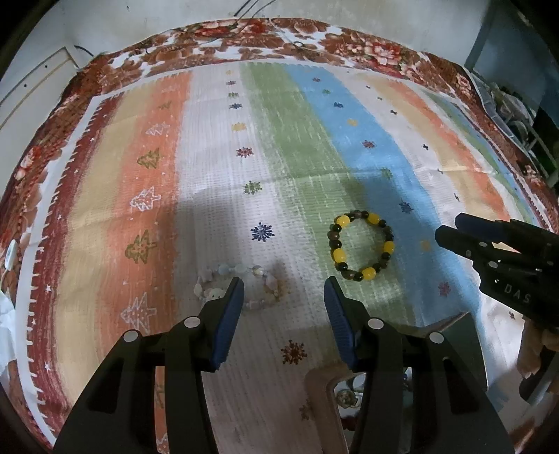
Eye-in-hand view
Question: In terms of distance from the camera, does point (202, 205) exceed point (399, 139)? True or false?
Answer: False

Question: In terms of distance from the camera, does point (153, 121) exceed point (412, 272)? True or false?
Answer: True

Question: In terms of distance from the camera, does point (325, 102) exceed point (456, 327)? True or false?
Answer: True

